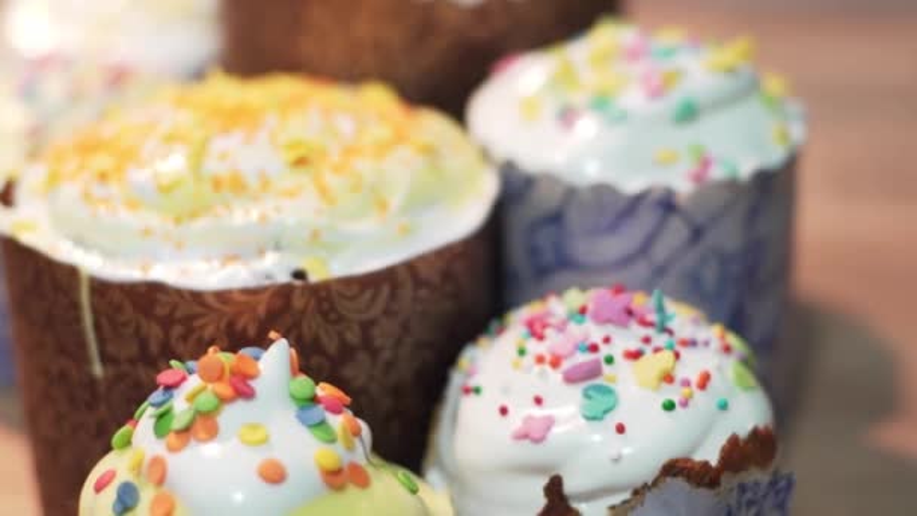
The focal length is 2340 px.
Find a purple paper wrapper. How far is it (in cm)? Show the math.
Pixel: (658, 245)
Endpoints: (504, 227), (788, 263)
Apparent span = sqrt((788 - 504)^2 + (263 - 227)^2) = 286 px
Real span: about 6.5 cm
Distance from the camera = focal length * real span / apparent span = 2340 * 6.5 / 286 = 53.2 cm
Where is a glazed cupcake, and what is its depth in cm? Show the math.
Pixel: (646, 172)
Endpoints: (480, 88), (788, 248)
Apparent span = sqrt((788 - 480)^2 + (248 - 88)^2) = 347 px
Real span: about 7.9 cm
Distance from the camera = focal length * real span / apparent span = 2340 * 7.9 / 347 = 53.3 cm
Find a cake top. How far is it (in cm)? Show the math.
Pixel: (637, 112)
Endpoints: (471, 106), (800, 115)
Apparent span = sqrt((800 - 471)^2 + (115 - 106)^2) = 329 px
Real span: about 7.5 cm
Distance from the camera = focal length * real span / apparent span = 2340 * 7.5 / 329 = 53.3 cm
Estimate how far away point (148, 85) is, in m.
0.585
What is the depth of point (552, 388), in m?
0.455
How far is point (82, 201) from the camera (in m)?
0.485
